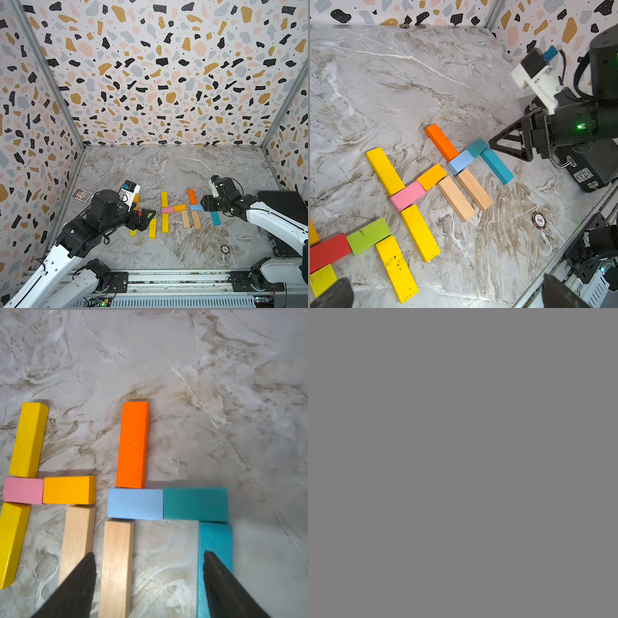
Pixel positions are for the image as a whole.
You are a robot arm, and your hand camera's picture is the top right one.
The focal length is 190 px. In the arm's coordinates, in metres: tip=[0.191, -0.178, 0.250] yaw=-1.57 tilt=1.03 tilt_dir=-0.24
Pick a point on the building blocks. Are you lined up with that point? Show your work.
Building blocks: pixel (383, 172)
Where the gripper would land if lowered straight down: (390, 291)
Gap right in the picture ~ -0.038 m
Gap up in the picture ~ 0.177 m
Picture right, in the arm's axes = (cos(yaw), sin(yaw)) = (cos(-1.57), sin(-1.57)) = (0.001, -1.000)
Picture up, in the arm's axes = (-sin(yaw), cos(yaw)) = (1.000, 0.001)
Move = gap right * picture right + gap up * picture up = -0.038 * (0.001, -1.000) + 0.177 * (1.000, 0.001) = (0.177, 0.038) m
Goal = tip + move = (0.191, -0.178) + (0.177, 0.038) = (0.368, -0.140) m
Length of the move = sqrt(0.177**2 + 0.038**2) = 0.181 m
Lined up (within 0.02 m)? 0.181 >= 0.02, so no
